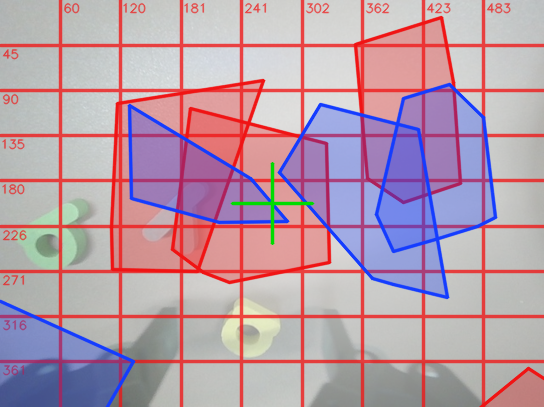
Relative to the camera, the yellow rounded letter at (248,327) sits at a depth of 16cm.
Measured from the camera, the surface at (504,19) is 13cm away.
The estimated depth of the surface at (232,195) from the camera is 15cm.
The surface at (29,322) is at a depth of 16cm.
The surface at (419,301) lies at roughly 16cm from the camera.
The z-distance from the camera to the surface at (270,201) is 15cm.
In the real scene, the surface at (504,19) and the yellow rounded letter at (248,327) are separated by 17cm, point to point.
